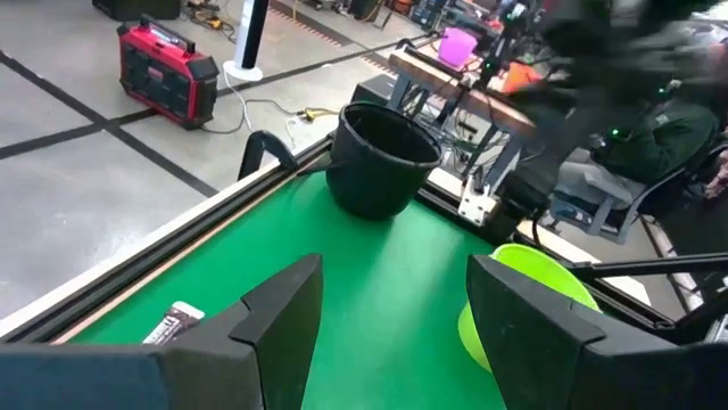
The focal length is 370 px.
How far is the black bucket near x=381, y=171 from me, looking through this camera (mm)?
Answer:
531
Does the black bucket near x=381, y=171 measure wider than 60 millimetres across?
Answer:
yes
